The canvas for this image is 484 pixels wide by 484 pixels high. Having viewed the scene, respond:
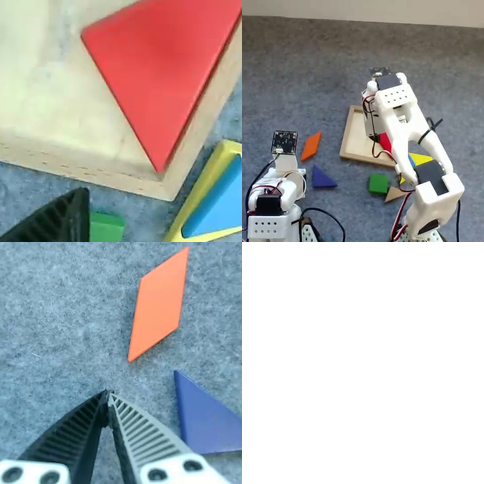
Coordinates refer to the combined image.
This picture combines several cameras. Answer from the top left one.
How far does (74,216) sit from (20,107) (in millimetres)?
64

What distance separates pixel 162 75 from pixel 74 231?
0.215 ft

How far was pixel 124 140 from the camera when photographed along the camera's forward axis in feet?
0.55

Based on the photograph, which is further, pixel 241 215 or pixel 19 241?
pixel 241 215

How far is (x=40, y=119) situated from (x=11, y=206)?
0.05 meters

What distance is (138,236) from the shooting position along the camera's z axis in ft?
0.67

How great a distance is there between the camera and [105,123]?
16.4cm

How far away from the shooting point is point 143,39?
140 mm

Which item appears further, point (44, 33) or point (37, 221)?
point (44, 33)

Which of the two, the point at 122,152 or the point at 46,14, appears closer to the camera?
the point at 46,14

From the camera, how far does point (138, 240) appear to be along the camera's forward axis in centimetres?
20.5

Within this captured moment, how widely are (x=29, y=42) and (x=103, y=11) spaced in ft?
0.10

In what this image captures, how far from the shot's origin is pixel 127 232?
0.20 m

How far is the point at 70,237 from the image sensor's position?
0.360ft

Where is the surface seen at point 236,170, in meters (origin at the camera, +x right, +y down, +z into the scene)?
(0.047, 0.020, 0.165)

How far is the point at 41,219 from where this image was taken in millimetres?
105

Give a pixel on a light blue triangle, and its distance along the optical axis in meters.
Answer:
(224, 200), 0.171 meters

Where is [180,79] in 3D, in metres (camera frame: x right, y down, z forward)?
(0.022, -0.015, 0.148)
